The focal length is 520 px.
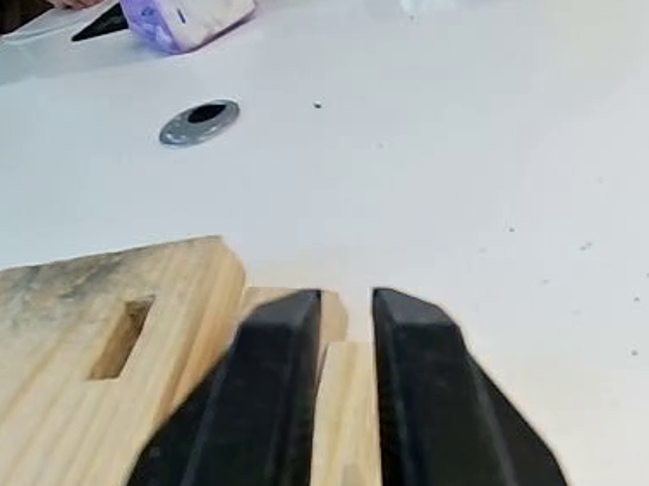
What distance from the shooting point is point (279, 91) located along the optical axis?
0.370 meters

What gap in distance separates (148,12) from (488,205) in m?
0.428

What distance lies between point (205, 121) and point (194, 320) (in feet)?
0.704

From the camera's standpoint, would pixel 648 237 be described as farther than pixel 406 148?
No

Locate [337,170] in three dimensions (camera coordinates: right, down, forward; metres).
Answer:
(0.007, -0.037, 0.271)

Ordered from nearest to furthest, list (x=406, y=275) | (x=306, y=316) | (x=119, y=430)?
1. (x=306, y=316)
2. (x=119, y=430)
3. (x=406, y=275)

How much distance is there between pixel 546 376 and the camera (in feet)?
0.495

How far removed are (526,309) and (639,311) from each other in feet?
0.107

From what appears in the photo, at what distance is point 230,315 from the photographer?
0.204 meters

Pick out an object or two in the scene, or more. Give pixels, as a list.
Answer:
- leg [345, 467]

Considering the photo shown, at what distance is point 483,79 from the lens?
30.0 centimetres

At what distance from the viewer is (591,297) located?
168mm

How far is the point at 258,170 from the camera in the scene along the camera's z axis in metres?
0.293

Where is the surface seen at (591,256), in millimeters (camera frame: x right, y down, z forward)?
(94, 5, 182)

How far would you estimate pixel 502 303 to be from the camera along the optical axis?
176mm

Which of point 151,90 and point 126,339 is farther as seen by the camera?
point 151,90

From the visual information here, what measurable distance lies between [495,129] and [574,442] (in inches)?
6.50

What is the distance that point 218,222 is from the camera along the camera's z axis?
0.867 ft
